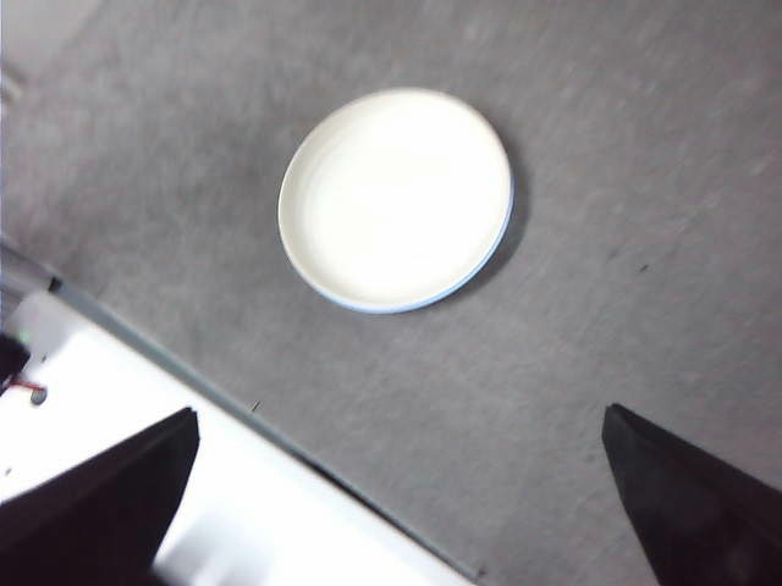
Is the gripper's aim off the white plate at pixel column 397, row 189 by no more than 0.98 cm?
no
